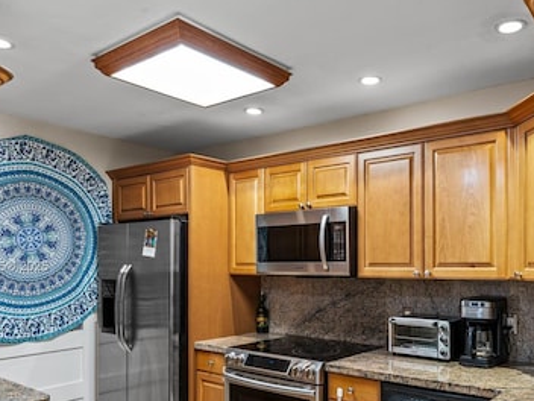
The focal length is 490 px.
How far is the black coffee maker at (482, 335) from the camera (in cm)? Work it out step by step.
Endpoints: (485, 295), (485, 367)
Actual size ≈ 38.1 cm
Size in the image = 367 − 295 = 72 px
Distance from the camera = focal length × actual size / size in the image = 490 × 38.1 / 72 = 259.3 cm
